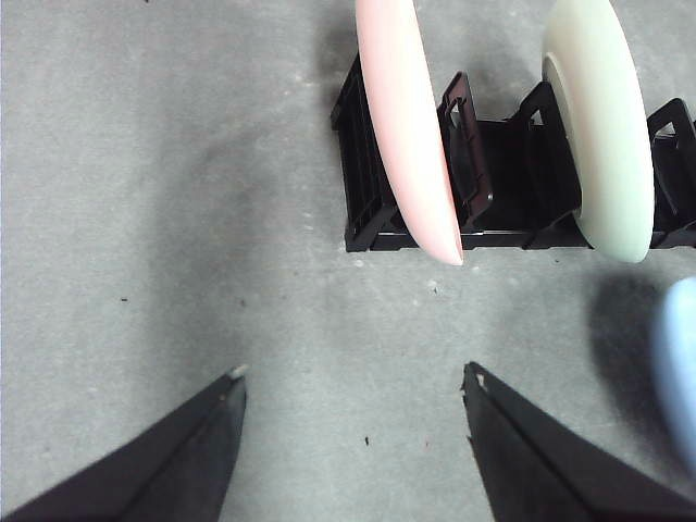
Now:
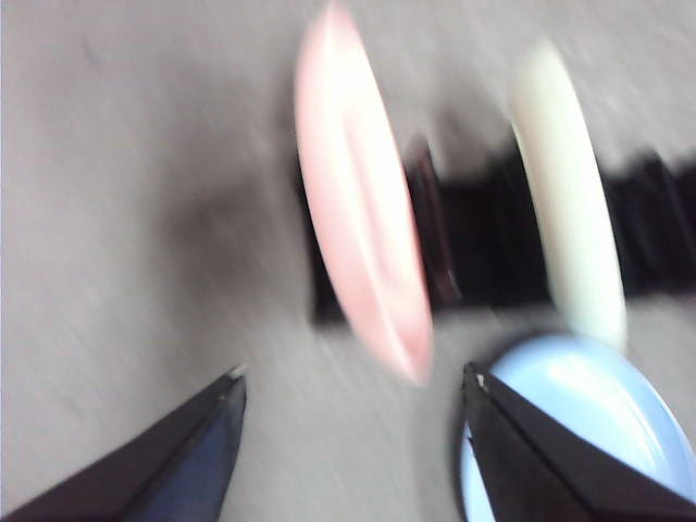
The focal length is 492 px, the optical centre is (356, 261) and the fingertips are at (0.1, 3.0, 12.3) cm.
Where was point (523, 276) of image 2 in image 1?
[555, 215]
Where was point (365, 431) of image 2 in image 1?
[399, 365]
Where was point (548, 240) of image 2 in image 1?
[585, 171]
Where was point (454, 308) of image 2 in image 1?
[486, 245]
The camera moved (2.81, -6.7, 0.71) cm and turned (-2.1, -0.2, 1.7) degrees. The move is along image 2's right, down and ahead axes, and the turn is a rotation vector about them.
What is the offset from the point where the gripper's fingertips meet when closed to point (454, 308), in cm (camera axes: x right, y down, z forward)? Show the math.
Same point in image 1: (486, 245)
Lens distortion: small
With the camera's turn undone = (486, 245) rotated by (2.1, 0.2, -1.7) degrees = (487, 223)
Parallax in y = 223 - 308 = -85 px
Pixels from centre = 223 - 261 = -38 px
Depth = (focal length * move down - pixels from centre * move ahead) / parallax = (492 * (-6.7) - (-38) * 0.71) / (-85) = (-3296.4 - (-26.98)) / (-85) = -3269.42 / (-85) = 38.5 cm
Right of the camera = (x - centre x) * depth / focal length = (454 - 356) * 38.5 / 492 = 7.7 cm
Down from the camera = (y - centre y) * depth / focal length = (308 - 261) * 38.5 / 492 = 3.7 cm
Offset = (right, down, depth) - fingertips = (7.7, 3.7, 38.5) - (0.1, 3.0, 12.3) = (7.6, 0.7, 26.2) cm
Is that point where the fingertips would close? no
